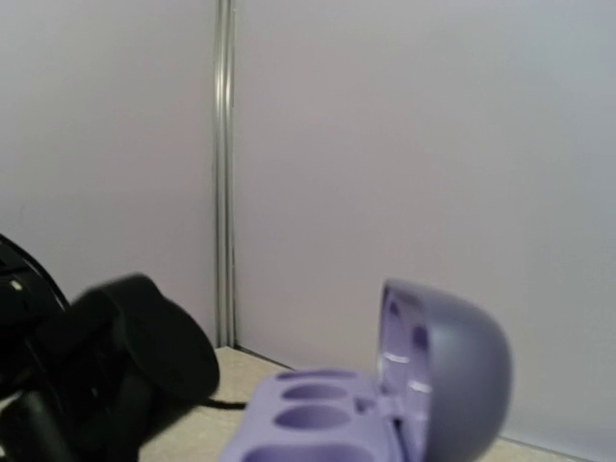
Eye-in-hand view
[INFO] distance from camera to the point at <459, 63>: 66.3 centimetres
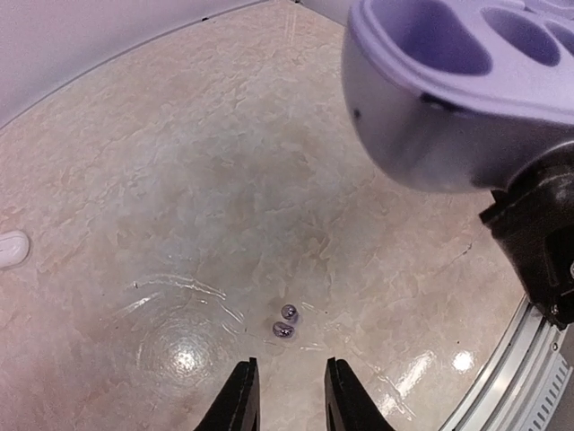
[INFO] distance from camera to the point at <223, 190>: 33.9 centimetres
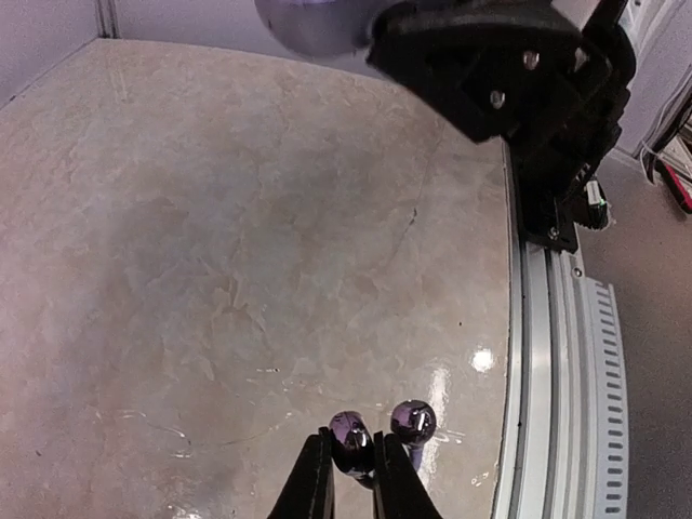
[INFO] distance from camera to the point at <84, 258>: 26.5 centimetres
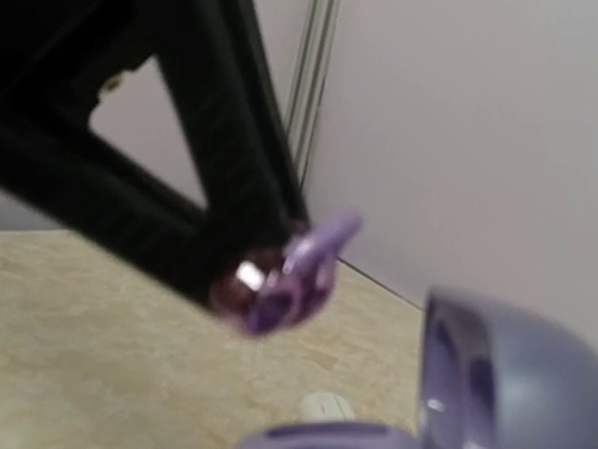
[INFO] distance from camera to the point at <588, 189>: 68.4 centimetres
